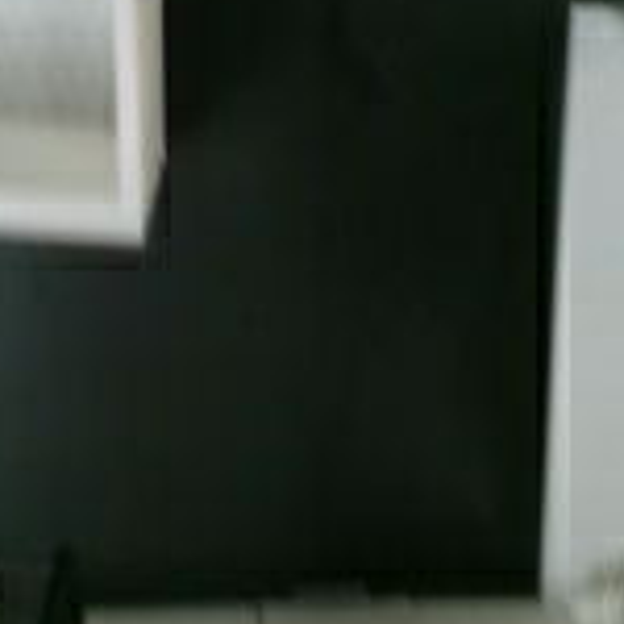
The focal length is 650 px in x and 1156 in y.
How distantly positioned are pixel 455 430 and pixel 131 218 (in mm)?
118

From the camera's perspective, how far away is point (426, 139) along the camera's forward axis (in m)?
0.20

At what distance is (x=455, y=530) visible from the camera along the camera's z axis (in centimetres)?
23.0

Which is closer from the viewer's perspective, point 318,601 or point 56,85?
point 56,85

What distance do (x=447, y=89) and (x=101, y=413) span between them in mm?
123

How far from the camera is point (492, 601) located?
22.8cm

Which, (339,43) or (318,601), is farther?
(318,601)

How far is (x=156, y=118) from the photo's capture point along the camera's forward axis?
18.0cm

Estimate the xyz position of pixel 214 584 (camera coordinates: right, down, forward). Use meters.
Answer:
(-0.033, 0.052, 0.226)

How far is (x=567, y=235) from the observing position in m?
0.21

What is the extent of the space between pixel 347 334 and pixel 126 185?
83mm

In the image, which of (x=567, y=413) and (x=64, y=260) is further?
(x=567, y=413)

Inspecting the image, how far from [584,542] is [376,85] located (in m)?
0.12

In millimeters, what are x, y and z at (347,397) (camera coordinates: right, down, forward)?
(12, 16, 217)

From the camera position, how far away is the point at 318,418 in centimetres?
21.8

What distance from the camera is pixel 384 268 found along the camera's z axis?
0.687ft

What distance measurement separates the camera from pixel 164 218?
0.20 meters

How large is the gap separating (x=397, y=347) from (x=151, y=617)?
9.5 centimetres

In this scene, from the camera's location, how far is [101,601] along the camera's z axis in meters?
0.22

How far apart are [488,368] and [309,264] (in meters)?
0.06

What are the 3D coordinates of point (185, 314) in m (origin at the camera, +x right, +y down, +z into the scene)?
(-0.040, 0.000, 0.207)
